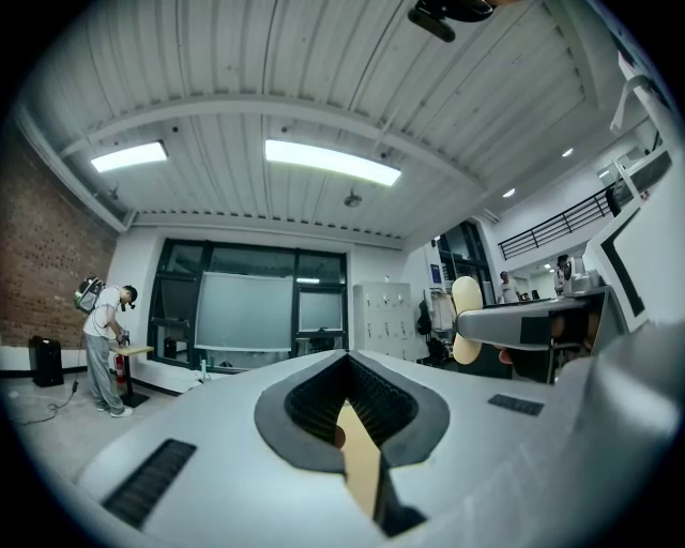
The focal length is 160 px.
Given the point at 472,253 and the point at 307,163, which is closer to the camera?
the point at 307,163

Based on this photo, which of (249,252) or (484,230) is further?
(484,230)

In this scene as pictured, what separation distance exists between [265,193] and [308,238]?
3.202ft

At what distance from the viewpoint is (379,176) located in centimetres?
129.9

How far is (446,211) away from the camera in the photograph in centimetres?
221.5

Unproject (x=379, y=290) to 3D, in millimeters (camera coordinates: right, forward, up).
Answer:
(502, 2321, -264)

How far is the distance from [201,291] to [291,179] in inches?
88.49

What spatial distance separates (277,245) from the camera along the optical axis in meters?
2.750

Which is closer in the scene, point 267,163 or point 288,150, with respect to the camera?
point 288,150

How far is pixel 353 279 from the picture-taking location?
2745 millimetres

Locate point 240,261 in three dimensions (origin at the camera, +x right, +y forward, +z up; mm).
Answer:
(-1815, 2510, 190)

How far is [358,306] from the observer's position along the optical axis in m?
2.347

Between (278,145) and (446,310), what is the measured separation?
11.696 ft

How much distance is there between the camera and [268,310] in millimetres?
2409

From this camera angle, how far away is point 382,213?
2.430m

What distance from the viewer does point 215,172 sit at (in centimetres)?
140.9

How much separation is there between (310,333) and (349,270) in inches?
50.23

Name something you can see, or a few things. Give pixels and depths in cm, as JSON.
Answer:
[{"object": "soap", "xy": [466, 291], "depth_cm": 13.3}]
